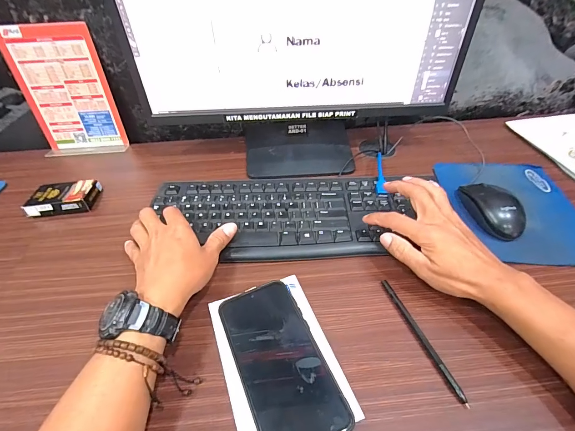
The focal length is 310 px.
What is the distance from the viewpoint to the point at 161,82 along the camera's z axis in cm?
48.4

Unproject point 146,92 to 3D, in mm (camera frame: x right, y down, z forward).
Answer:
(-221, -194, 489)

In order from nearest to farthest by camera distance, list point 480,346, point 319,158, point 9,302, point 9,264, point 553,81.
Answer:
point 480,346 → point 9,302 → point 9,264 → point 319,158 → point 553,81

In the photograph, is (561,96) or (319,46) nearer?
(319,46)

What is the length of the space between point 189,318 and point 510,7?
2.361 ft

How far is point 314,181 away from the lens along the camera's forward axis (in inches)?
19.28

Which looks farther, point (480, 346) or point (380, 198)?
point (380, 198)

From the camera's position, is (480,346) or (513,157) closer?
(480,346)

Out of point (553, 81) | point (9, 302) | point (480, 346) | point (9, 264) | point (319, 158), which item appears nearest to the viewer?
point (480, 346)

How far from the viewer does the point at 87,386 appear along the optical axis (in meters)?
0.231

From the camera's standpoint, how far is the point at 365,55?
46.6 cm

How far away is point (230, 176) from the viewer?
1.775 ft

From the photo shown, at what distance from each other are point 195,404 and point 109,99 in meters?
0.548

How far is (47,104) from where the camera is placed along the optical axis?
0.580 m

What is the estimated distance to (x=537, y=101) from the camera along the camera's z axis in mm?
682

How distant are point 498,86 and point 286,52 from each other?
484 mm

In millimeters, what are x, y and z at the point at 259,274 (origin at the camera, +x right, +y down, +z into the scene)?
(-34, 75, 388)

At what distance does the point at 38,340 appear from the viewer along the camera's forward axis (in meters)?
0.338

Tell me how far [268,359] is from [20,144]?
776 mm

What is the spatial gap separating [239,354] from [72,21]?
58.1cm

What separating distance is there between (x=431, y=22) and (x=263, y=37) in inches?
9.32

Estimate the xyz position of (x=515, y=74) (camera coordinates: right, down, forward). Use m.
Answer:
(0.465, -0.288, 0.637)

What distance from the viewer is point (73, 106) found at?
0.580 meters
